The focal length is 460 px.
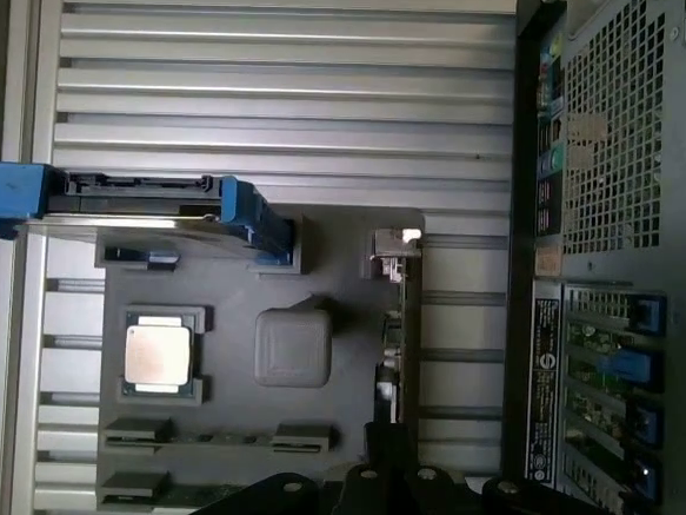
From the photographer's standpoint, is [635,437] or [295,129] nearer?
[635,437]

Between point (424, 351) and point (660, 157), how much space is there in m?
0.189

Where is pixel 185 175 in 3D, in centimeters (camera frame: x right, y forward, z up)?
(-11.3, 33.2, 5.9)

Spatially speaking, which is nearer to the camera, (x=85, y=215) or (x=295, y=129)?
(x=85, y=215)

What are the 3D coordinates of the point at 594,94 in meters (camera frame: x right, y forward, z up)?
(0.129, 0.233, 0.083)

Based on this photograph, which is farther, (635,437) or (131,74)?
(131,74)

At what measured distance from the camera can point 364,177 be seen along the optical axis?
32.8cm

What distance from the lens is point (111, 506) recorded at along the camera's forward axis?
0.288 m

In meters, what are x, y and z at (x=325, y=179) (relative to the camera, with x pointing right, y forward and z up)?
(-0.012, 0.329, 0.055)

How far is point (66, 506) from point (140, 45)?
0.331 meters

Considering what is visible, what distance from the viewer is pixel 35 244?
33.3 centimetres

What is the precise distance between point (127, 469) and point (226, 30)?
0.313 m

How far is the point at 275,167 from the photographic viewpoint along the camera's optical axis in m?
0.330

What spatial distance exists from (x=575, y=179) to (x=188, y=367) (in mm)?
259

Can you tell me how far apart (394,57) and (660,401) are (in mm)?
267

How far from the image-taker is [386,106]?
0.329 meters

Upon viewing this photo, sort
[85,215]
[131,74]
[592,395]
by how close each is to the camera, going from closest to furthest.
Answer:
[85,215], [592,395], [131,74]

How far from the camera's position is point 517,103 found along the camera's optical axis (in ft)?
1.015

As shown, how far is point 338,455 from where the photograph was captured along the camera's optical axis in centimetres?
31.1

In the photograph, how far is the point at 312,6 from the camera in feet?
1.094

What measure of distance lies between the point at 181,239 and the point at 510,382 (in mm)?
224

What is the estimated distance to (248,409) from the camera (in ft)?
1.026

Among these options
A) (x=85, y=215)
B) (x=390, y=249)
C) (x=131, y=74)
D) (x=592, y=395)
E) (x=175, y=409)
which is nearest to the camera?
(x=85, y=215)
